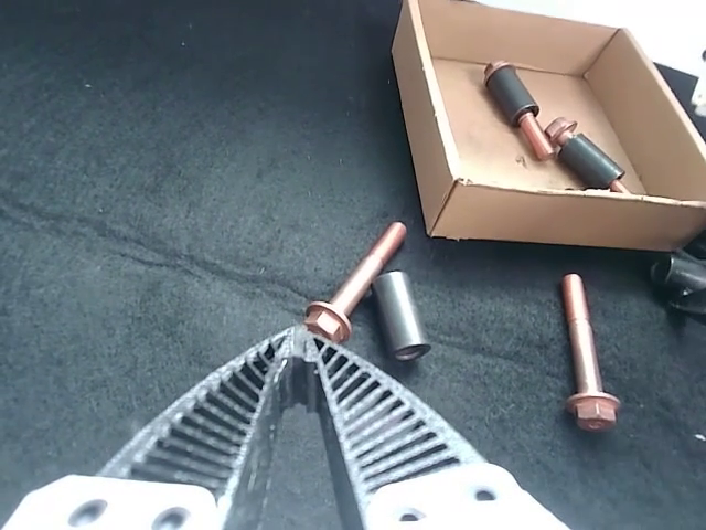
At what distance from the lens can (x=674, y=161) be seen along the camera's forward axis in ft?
1.07

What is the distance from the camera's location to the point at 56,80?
32.2cm

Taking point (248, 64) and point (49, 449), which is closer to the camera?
point (49, 449)

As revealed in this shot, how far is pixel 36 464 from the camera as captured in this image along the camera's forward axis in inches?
6.85

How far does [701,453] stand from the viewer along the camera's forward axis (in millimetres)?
216

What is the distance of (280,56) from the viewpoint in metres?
0.38

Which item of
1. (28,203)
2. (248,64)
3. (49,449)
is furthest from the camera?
(248,64)

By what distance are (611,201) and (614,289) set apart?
1.92 inches

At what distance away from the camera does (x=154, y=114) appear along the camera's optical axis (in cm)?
31.1

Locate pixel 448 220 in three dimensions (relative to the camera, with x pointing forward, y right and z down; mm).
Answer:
(269, 50, -23)

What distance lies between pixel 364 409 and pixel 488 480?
0.03 m

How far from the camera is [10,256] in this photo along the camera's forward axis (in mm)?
229

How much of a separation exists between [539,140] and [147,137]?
25.6 centimetres

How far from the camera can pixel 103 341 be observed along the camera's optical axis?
210mm

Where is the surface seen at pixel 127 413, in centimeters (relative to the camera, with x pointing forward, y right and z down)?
(19.2, -8.8, 5.8)

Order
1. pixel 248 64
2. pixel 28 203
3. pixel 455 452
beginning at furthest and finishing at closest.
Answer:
pixel 248 64, pixel 28 203, pixel 455 452

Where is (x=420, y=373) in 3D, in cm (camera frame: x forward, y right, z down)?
(22.3, 2.9, 5.0)

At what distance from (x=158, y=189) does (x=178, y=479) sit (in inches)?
8.39

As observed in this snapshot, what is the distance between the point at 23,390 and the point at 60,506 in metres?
0.15

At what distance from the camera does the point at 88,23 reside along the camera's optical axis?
375 millimetres

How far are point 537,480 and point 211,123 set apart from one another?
0.26 metres

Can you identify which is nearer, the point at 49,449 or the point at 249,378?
the point at 249,378

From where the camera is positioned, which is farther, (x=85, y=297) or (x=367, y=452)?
(x=85, y=297)
